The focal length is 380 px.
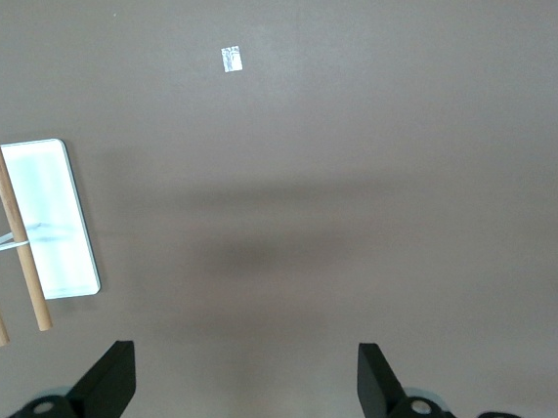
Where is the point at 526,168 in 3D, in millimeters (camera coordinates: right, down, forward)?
(359, -59, 552)

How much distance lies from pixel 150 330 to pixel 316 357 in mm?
275

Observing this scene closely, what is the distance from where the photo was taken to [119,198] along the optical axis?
55.2 cm

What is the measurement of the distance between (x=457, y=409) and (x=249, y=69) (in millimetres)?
657

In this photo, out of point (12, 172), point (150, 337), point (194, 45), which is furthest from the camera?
point (150, 337)

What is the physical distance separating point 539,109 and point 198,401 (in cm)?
69.7

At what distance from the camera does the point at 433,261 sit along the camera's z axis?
23.08 inches

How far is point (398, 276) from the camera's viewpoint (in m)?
0.59

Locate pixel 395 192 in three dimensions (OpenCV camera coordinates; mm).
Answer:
(170, -24, 558)

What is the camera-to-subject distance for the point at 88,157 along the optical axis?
1.757 feet

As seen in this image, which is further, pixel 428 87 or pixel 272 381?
pixel 272 381

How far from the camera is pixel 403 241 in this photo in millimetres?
577

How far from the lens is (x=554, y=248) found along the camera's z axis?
1.919 feet

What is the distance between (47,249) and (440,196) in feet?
1.95

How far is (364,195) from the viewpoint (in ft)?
1.83

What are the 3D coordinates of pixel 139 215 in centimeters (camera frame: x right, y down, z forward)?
(-20.8, 0.9, 55.9)

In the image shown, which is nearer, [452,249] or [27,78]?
[27,78]

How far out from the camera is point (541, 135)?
0.54 metres

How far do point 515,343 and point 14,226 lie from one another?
76.1 centimetres

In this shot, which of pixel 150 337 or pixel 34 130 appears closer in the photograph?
pixel 34 130

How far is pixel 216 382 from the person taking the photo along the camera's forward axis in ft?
2.08

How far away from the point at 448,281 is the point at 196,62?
495mm

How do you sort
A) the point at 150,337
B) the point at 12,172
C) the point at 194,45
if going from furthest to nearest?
the point at 150,337, the point at 12,172, the point at 194,45
